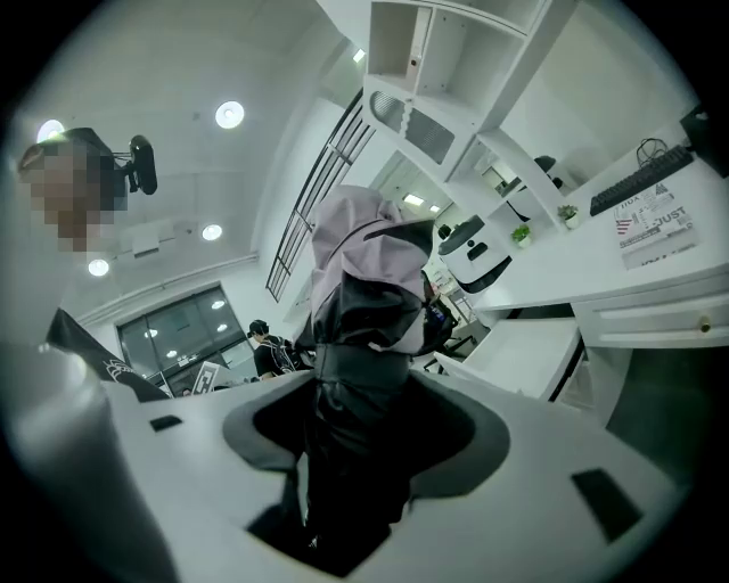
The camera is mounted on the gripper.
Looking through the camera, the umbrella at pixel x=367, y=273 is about 0.091 meters away.
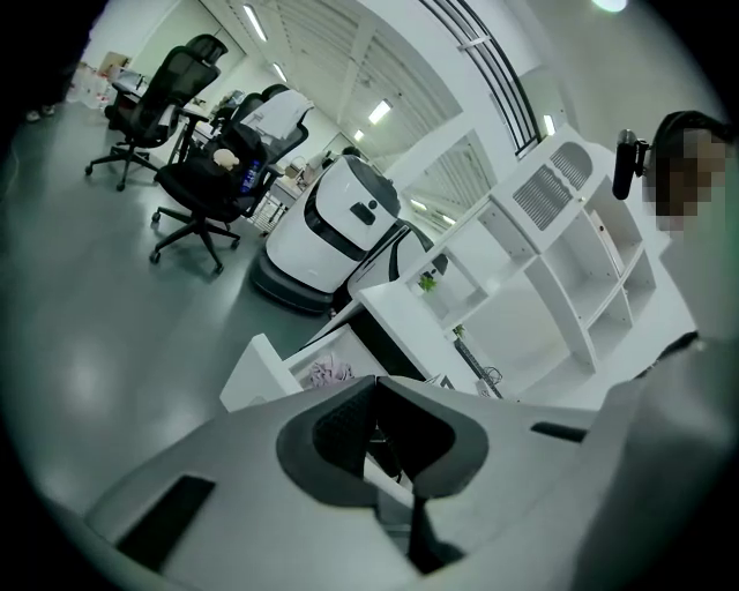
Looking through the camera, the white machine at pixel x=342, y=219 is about 0.946 meters away.
